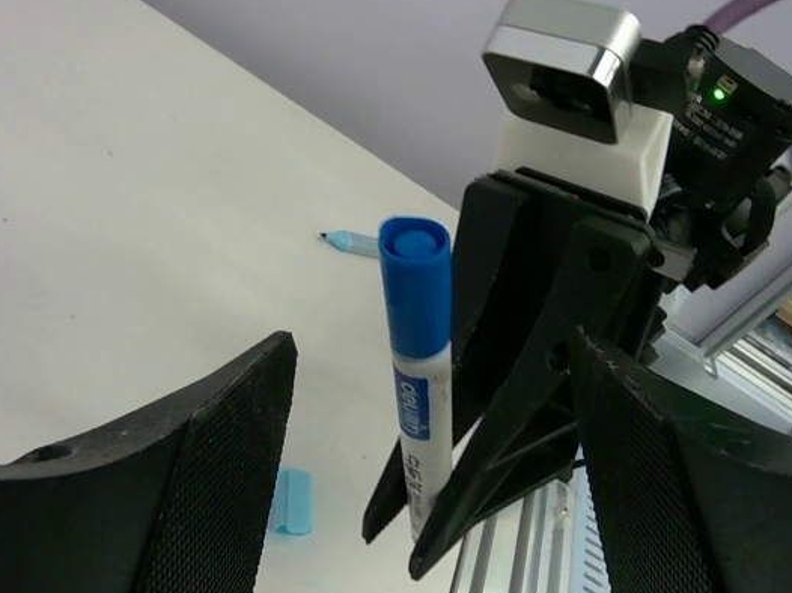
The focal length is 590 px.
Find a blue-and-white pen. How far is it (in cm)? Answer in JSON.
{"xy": [414, 244], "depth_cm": 12.0}
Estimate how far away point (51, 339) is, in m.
0.378
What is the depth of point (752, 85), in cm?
21.3
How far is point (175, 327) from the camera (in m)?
0.432
